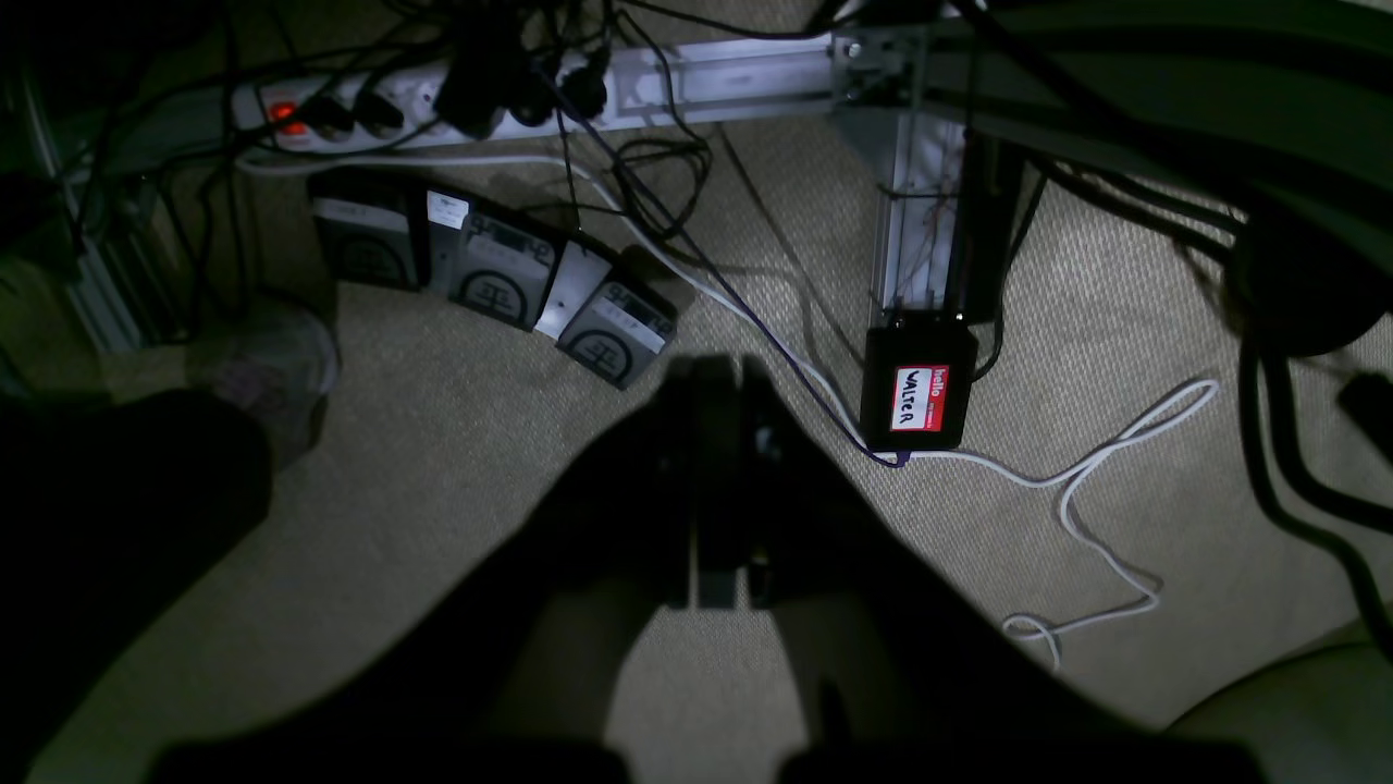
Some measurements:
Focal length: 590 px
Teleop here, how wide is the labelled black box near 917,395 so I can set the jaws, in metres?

0.100 metres, roughly.

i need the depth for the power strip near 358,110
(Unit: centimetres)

46.6 centimetres, roughly.

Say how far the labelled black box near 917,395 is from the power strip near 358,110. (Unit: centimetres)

~54.3 centimetres

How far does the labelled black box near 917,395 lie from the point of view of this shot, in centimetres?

The labelled black box near 917,395 sits about 57.5 centimetres away.

